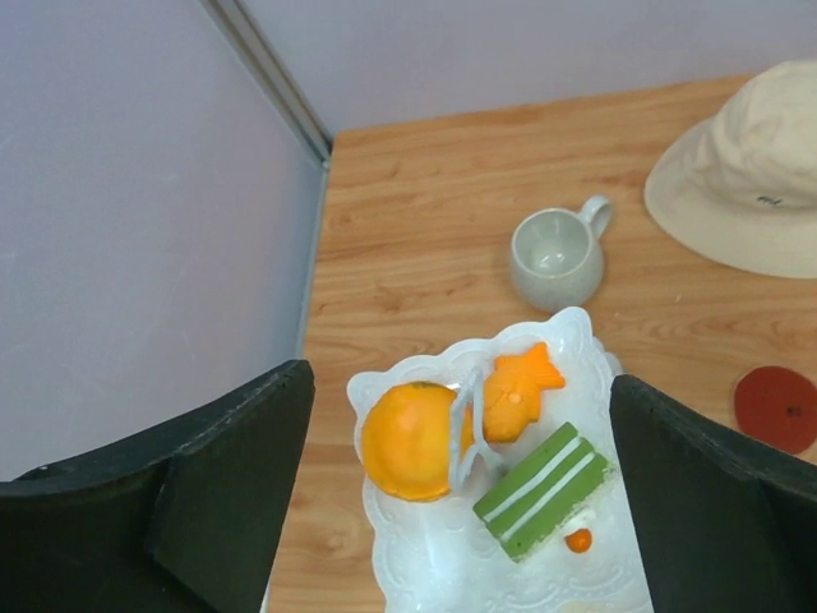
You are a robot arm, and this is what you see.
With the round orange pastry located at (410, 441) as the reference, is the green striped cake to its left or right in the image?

right

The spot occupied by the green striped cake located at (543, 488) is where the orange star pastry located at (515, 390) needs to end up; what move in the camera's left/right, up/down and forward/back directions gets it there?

1.0 centimetres right, 4.1 centimetres down and 3.8 centimetres back

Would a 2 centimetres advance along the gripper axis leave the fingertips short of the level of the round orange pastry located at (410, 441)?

yep

